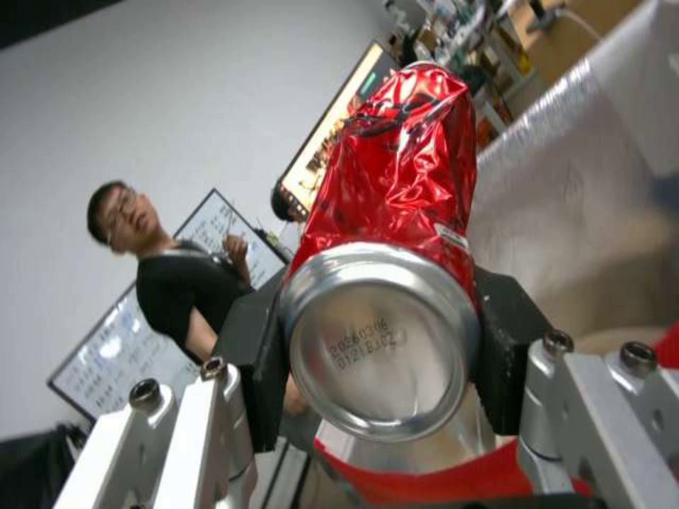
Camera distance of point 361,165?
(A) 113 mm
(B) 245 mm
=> A
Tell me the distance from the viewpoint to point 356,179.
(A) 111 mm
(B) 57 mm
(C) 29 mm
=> A
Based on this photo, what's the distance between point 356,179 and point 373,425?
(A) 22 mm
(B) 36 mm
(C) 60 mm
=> C
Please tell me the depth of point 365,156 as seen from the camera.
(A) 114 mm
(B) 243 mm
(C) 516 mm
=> A
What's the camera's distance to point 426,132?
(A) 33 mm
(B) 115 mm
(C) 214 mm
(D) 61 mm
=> B
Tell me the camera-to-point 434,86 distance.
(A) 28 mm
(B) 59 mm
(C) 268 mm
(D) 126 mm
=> D
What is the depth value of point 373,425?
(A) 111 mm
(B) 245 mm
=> A
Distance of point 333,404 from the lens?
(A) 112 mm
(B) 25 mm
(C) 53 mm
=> A
